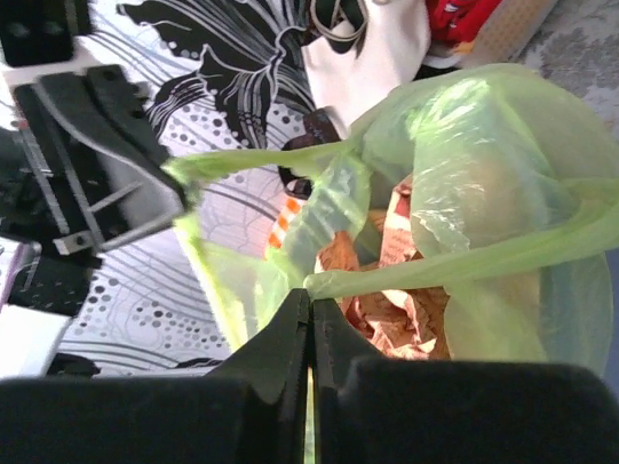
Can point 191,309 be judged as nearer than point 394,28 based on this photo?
No

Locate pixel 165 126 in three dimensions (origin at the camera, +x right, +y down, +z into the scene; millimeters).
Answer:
(-248, -182, 765)

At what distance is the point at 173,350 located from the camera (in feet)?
2.97

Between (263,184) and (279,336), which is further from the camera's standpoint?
(263,184)

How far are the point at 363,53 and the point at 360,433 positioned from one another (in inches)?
28.45

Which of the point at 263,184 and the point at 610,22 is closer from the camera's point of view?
the point at 610,22

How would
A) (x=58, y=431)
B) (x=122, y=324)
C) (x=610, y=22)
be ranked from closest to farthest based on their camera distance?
(x=58, y=431) < (x=610, y=22) < (x=122, y=324)

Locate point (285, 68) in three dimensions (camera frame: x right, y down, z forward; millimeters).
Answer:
(-44, -302, 822)

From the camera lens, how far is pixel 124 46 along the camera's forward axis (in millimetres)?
700

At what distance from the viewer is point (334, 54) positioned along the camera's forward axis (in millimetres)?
745

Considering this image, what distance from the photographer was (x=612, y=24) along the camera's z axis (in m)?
0.51

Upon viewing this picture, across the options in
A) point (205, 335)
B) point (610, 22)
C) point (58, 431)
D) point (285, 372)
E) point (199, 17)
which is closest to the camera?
point (58, 431)

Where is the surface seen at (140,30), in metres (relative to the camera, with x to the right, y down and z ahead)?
(-0.268, -0.319, 0.703)

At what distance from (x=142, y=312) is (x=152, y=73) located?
43.8 centimetres

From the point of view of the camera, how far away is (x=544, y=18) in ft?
1.89

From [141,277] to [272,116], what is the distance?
391mm

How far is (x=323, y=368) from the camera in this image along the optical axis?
0.269ft

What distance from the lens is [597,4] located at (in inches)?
21.18

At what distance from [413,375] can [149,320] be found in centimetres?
90.3

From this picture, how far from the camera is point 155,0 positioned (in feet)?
2.29

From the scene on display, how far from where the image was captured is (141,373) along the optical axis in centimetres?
88.9

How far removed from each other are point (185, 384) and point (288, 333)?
0.07 metres

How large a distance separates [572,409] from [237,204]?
33.55 inches
